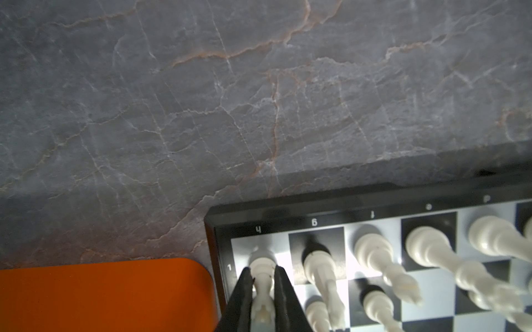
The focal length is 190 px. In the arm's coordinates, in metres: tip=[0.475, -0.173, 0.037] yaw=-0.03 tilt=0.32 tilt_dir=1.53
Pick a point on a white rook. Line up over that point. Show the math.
White rook: at (260, 263)
Spot straight below the gripper: (262, 276)
Offset right in the image ≈ -0.001 m
Offset up in the image ≈ 0.000 m
Image right, in the arm's axes = (cos(yaw), sin(yaw)) = (cos(-0.03), sin(-0.03)) = (1.000, -0.030)
Image up, in the arm's axes = (-sin(yaw), cos(yaw)) = (0.030, 1.000)
Move = offset right * image right + offset up * image up = -0.001 * (1.000, -0.030) + 0.000 * (0.030, 1.000) = (-0.001, 0.000) m
New position = tip + move = (0.475, -0.173) + (-0.001, 0.000) = (0.474, -0.173) m
Length of the move = sqrt((-0.001)^2 + 0.000^2) = 0.001 m
Already lined up (within 0.02 m)? 0.001 < 0.02, so yes
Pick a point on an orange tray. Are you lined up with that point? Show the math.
Orange tray: at (100, 293)
Spot straight below the gripper: (262, 276)
Offset right in the image ≈ -0.087 m
Offset up in the image ≈ -0.012 m
Image right, in the arm's axes = (cos(yaw), sin(yaw)) = (cos(-0.03), sin(-0.03)) = (1.000, -0.030)
Image up, in the arm's axes = (-sin(yaw), cos(yaw)) = (0.030, 1.000)
Move = offset right * image right + offset up * image up = -0.087 * (1.000, -0.030) + (-0.012) * (0.030, 1.000) = (-0.087, -0.009) m
New position = tip + move = (0.475, -0.173) + (-0.087, -0.009) = (0.388, -0.182) m
Length of the move = sqrt((-0.087)^2 + (-0.009)^2) = 0.087 m
Lined up (within 0.02 m)? 0.087 >= 0.02, so no
